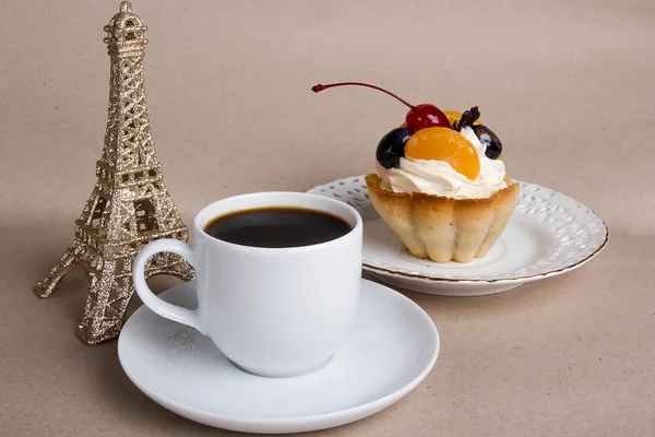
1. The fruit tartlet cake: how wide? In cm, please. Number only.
7.3
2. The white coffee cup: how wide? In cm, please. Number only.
7.9
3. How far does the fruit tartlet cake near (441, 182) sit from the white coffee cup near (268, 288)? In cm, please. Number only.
16.1
